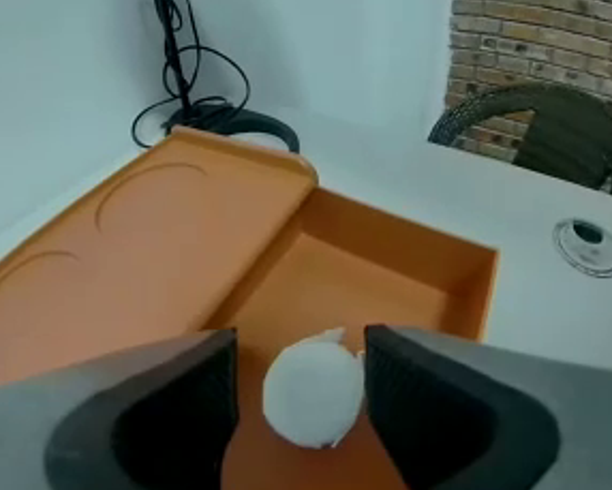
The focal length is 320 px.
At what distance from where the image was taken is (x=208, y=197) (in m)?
0.20

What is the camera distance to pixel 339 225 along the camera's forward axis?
23.5cm

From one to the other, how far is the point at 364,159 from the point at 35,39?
0.39 metres

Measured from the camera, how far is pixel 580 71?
29.91 inches

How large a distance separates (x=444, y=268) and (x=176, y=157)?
21.5 cm

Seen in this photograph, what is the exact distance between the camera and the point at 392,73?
3.149ft

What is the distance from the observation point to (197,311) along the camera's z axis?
0.498 feet

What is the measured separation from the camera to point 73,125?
0.32m

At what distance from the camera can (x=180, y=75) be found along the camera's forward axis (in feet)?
1.19

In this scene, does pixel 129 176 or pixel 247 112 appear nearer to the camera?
pixel 129 176

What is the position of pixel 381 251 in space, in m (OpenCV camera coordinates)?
(0.054, 0.005, 0.229)

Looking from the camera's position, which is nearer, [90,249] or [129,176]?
[90,249]

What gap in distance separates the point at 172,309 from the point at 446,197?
25.6cm

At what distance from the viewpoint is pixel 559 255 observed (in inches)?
9.32

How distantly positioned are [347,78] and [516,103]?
482 millimetres

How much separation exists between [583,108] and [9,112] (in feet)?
3.56

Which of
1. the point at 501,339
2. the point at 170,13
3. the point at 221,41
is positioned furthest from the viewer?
the point at 221,41

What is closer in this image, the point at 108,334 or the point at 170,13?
the point at 108,334

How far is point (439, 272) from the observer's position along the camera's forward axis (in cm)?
21.3

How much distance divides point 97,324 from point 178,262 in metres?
0.05

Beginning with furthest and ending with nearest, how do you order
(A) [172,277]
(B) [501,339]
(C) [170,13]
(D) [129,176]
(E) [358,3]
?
(E) [358,3]
(C) [170,13]
(D) [129,176]
(B) [501,339]
(A) [172,277]

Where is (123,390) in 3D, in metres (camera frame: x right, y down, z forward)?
(-0.043, 0.037, 0.072)

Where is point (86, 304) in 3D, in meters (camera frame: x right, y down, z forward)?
(-0.114, 0.036, 0.154)
